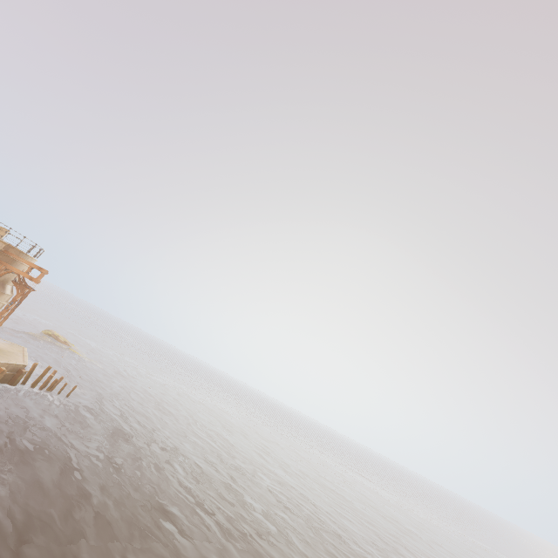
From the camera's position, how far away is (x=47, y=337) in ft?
141

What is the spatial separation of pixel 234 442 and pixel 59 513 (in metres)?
34.5

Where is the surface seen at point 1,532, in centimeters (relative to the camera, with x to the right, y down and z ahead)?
(-1040, 948, 1045)

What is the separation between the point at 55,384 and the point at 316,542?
2547 centimetres

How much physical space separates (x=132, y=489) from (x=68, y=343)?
3975 centimetres

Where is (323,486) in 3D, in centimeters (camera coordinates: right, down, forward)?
(730, 3368, 4538)

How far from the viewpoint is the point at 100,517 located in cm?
1373

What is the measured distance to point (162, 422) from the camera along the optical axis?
34.5 metres

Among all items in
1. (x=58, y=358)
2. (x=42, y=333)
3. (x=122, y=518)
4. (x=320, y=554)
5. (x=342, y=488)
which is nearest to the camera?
(x=122, y=518)

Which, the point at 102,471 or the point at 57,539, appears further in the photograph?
the point at 102,471

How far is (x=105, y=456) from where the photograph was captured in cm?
1967

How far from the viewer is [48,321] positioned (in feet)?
226

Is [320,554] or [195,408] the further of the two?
[195,408]

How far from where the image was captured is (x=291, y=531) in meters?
23.0

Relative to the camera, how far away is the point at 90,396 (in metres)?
30.4

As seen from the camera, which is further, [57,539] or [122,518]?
[122,518]

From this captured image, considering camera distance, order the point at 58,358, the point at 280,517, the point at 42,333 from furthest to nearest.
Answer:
the point at 42,333
the point at 58,358
the point at 280,517

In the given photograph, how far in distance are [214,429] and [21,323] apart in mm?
39054

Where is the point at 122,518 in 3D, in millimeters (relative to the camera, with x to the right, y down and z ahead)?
(-8103, 12391, 14445)

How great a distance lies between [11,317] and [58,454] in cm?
4829

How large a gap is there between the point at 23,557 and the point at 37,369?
87.5ft

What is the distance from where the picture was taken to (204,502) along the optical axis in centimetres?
2036

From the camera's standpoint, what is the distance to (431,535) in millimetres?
50062
